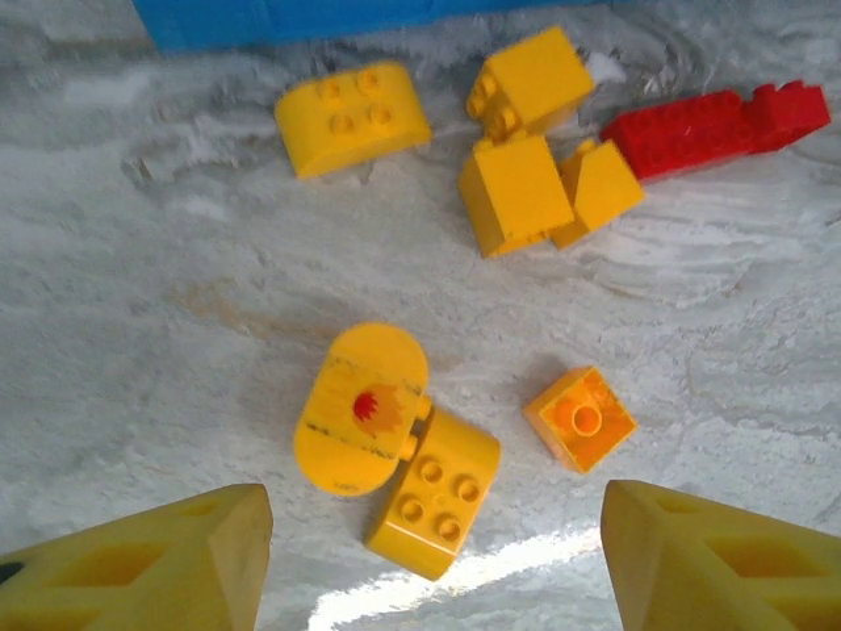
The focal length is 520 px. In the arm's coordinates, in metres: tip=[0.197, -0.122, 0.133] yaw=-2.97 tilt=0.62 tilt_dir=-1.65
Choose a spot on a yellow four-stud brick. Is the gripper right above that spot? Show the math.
Yellow four-stud brick: pixel (434, 490)
Where the gripper would land: (388, 453)
Offset right in the image: about 0.018 m
Offset up in the image: about -0.016 m
Image right, in the arm's axes = (cos(yaw), sin(yaw)) = (cos(-2.97), sin(-2.97)) = (-0.985, -0.171)
Image up, in the arm's axes = (-sin(yaw), cos(yaw)) = (0.171, -0.985)
Move = offset right * image right + offset up * image up = 0.018 * (-0.985, -0.171) + (-0.016) * (0.171, -0.985) = (-0.020, 0.013) m
Target = tip + move = (0.197, -0.122) + (-0.020, 0.013) = (0.177, -0.109) m
Length of the move = sqrt((-0.020)^2 + 0.013^2) = 0.024 m
Lined up (within 0.02 m)? 0.024 >= 0.02, so no
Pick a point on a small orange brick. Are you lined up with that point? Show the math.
Small orange brick: pixel (578, 418)
Where the gripper would land: (388, 453)
Offset right in the image: about 0.081 m
Offset up in the image: about 0.010 m
Image right, in the arm's axes = (cos(yaw), sin(yaw)) = (cos(-2.97), sin(-2.97)) = (-0.985, -0.171)
Image up, in the arm's axes = (-sin(yaw), cos(yaw)) = (0.171, -0.985)
Move = offset right * image right + offset up * image up = 0.081 * (-0.985, -0.171) + 0.010 * (0.171, -0.985) = (-0.078, -0.024) m
Target = tip + move = (0.197, -0.122) + (-0.078, -0.024) = (0.119, -0.146) m
Length of the move = sqrt((-0.078)^2 + (-0.024)^2) = 0.082 m
Lined up (within 0.02 m)? 0.082 >= 0.02, so no
